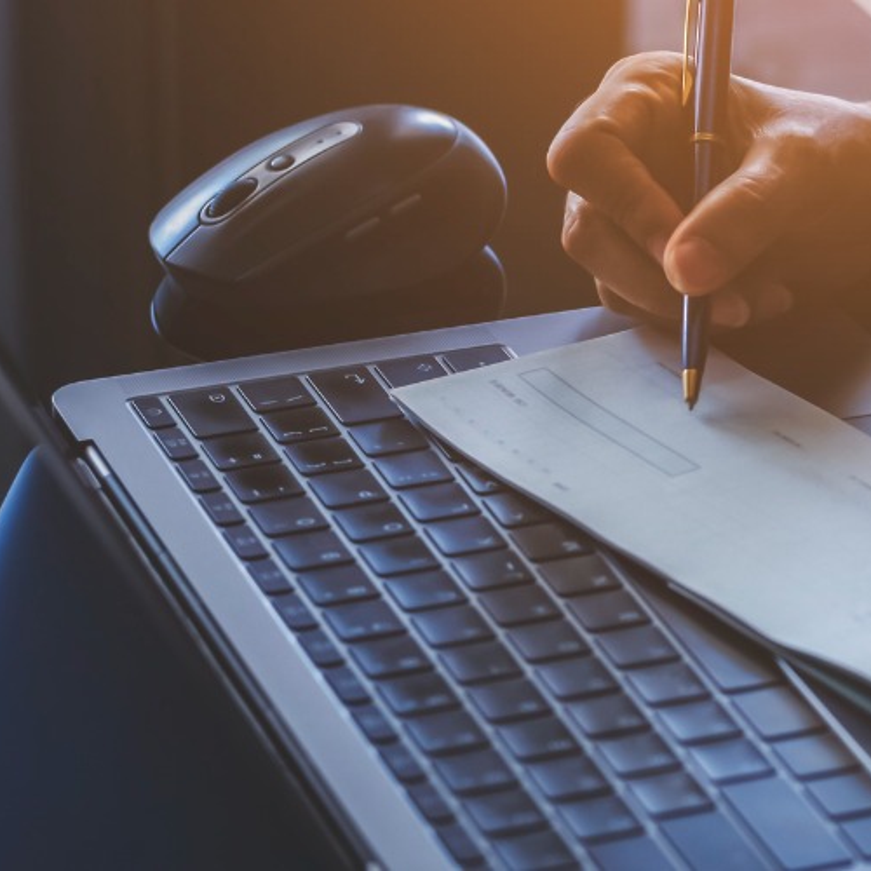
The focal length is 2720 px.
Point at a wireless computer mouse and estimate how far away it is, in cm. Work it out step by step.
Position in the image: (331, 234)
Edges: (164, 281), (504, 189)
Apparent size = sqrt((504 - 164)**2 + (281 - 189)**2) = 352 px
Physical size ~ 9.5 cm
Distance = focal length * physical size / apparent size = 2720 * 9.5 / 352 = 73.4 cm
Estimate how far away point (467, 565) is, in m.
0.622
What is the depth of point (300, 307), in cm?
73.5
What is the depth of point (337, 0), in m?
0.873
